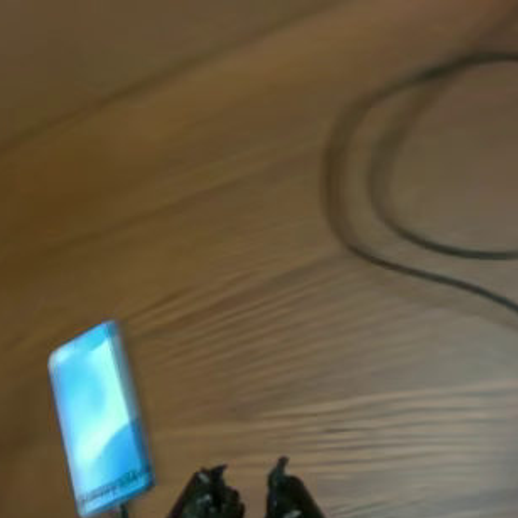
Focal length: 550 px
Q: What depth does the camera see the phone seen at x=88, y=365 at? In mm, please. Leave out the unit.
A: 501
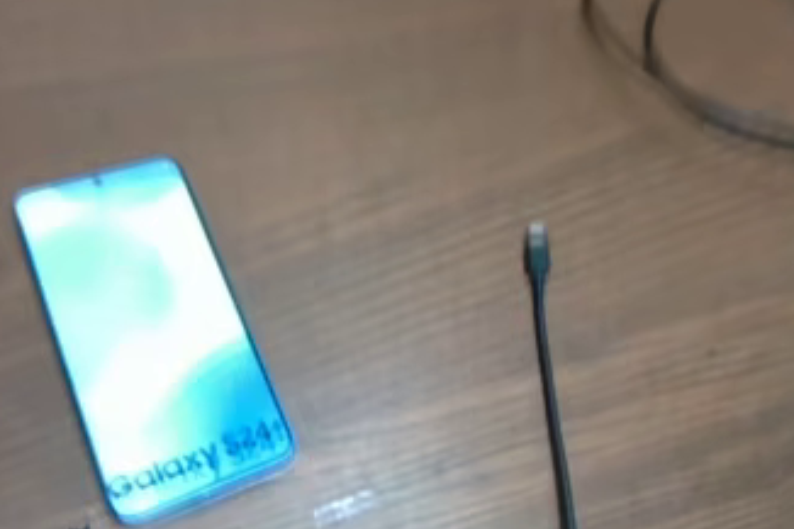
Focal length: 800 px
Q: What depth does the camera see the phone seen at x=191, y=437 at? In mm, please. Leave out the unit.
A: 320
